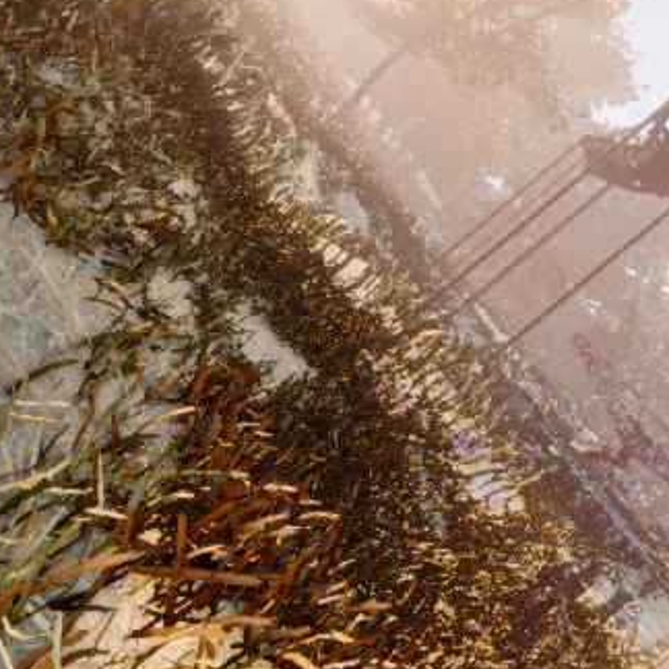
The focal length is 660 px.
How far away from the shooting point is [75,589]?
2.49 metres

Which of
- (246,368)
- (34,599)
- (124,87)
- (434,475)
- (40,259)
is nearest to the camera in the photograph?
(34,599)

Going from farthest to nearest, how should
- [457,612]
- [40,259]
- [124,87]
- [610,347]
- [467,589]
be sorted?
[610,347] > [467,589] > [457,612] > [124,87] > [40,259]

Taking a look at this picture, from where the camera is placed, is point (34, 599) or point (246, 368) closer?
point (34, 599)

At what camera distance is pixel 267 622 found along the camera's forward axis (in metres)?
2.76

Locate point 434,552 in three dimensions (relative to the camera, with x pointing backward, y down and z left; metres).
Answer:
(-9.56, 2.86, -1.43)

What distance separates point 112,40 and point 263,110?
1236 cm

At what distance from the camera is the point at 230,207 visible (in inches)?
368

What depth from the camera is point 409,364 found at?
11.5 m

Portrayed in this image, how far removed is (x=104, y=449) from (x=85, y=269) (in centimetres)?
146

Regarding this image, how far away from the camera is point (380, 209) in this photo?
26522 millimetres

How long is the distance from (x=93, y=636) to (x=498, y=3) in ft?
102

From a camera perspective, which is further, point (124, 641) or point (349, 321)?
point (349, 321)

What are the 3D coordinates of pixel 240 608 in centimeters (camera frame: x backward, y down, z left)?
(-337, 120, 40)

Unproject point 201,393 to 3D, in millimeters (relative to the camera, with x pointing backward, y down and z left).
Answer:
(-4121, 301, 755)

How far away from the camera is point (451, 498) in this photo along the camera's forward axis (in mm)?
10697

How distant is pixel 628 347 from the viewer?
221ft

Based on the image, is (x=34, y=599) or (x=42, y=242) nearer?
(x=34, y=599)

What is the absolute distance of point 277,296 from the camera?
9367 mm

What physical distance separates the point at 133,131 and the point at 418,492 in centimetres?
578

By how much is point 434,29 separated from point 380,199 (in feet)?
39.0

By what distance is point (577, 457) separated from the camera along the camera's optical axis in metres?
25.4

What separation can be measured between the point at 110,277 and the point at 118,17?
16.3 feet
